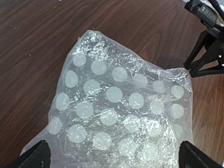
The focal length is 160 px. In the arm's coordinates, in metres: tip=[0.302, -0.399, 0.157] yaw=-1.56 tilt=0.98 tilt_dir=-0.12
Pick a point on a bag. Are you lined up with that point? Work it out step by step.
Bag: pixel (119, 113)
Spot straight below the gripper: (96, 154)
Offset right in the picture ≈ 0.035 m
Offset up in the picture ≈ 0.069 m
Picture right, in the arm's axes = (cos(yaw), sin(yaw)) = (cos(-1.56), sin(-1.56)) = (0.011, -1.000)
Picture up, in the arm's axes = (-sin(yaw), cos(yaw)) = (1.000, 0.011)
Move = offset right × picture right + offset up × picture up = 0.035 × (0.011, -1.000) + 0.069 × (1.000, 0.011) = (0.069, -0.034) m
Goal = tip + move = (0.302, -0.399) + (0.069, -0.034) = (0.371, -0.433) m
Distance to move = √(0.069² + (-0.034)²) = 0.077 m
Lined up (within 0.02 m)? 0.077 ≥ 0.02, so no
